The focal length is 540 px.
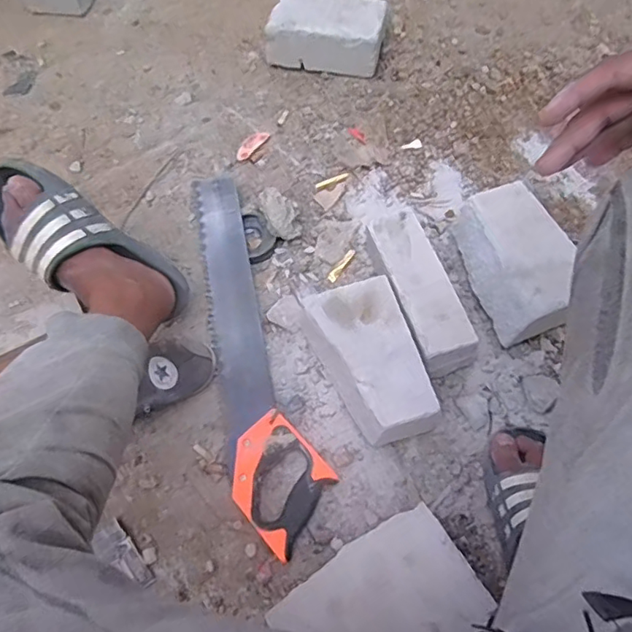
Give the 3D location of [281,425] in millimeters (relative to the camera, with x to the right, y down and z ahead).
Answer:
(-44, 138, 688)

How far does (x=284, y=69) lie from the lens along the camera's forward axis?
1028 millimetres

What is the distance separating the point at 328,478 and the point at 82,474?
33.6 cm

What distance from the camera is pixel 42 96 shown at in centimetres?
102.3

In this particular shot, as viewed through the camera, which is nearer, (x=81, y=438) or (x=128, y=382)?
(x=81, y=438)

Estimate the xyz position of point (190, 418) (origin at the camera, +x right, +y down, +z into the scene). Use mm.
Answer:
(-167, 137, 724)

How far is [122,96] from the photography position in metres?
1.014

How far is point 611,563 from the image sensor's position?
324 mm

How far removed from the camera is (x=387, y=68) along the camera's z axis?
3.316 feet

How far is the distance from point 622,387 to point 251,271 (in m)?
0.567

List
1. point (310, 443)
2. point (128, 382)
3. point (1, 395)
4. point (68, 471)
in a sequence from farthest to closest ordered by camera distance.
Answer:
point (310, 443) > point (128, 382) > point (1, 395) > point (68, 471)

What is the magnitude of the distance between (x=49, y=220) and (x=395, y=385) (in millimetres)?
443

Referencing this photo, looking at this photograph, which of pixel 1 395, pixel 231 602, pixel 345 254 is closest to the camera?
pixel 1 395

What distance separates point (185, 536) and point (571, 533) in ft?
1.531

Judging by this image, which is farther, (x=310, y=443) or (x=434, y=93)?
(x=434, y=93)

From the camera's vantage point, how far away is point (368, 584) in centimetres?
55.4

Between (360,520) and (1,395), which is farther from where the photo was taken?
(360,520)

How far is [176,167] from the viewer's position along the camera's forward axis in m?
0.932

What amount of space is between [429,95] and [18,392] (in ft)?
2.742

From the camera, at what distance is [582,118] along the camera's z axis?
1.076 feet

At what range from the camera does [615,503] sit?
32.3cm

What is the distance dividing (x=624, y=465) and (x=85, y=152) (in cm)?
94.0

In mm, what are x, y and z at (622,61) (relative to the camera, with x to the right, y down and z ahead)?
(169, -140, 298)
